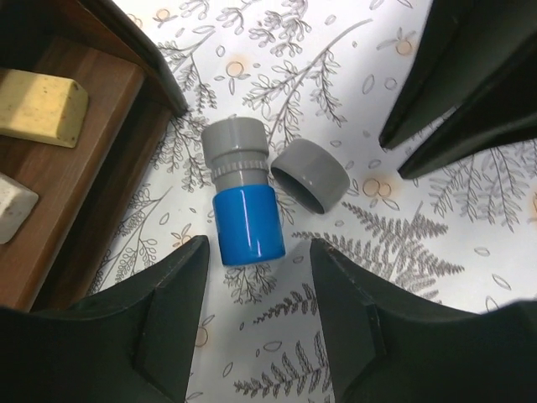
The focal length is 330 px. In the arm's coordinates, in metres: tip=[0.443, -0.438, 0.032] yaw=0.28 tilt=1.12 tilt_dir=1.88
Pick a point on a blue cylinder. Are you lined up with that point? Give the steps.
Blue cylinder: pixel (248, 227)
Where the gripper would land if lowered straight down: (258, 244)
Gap right in the picture ~ -0.003 m
Gap up in the picture ~ 0.004 m
Picture right, in the arm's axes = (cos(yaw), sin(yaw)) = (cos(0.28), sin(0.28)) = (0.961, 0.276)
Picture up, in the arm's axes = (-sin(yaw), cos(yaw)) = (-0.276, 0.961)
Move = gap right * picture right + gap up * picture up = -0.003 * (0.961, 0.276) + 0.004 * (-0.276, 0.961) = (-0.004, 0.003) m
Goal = tip + move = (0.443, -0.438) + (-0.004, 0.003) = (0.439, -0.435) m
Distance to move = sqrt((-0.004)**2 + 0.003**2) = 0.005 m
Lined up (within 0.02 m)? 0.005 < 0.02, so yes
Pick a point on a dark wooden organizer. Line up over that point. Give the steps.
Dark wooden organizer: pixel (85, 41)
Where the gripper would land if lowered straight down: (258, 244)
Gap right in the picture ~ -0.066 m
Gap up in the picture ~ 0.073 m
Picture right, in the arm's axes = (cos(yaw), sin(yaw)) = (cos(0.28), sin(0.28)) = (0.961, 0.276)
Picture up, in the arm's axes = (-sin(yaw), cos(yaw)) = (-0.276, 0.961)
Move = gap right * picture right + gap up * picture up = -0.066 * (0.961, 0.276) + 0.073 * (-0.276, 0.961) = (-0.084, 0.052) m
Goal = tip + move = (0.443, -0.438) + (-0.084, 0.052) = (0.359, -0.386) m
Distance to move = sqrt((-0.084)**2 + 0.052**2) = 0.099 m
Lined up before the move (within 0.02 m)? 0.099 >= 0.02, so no
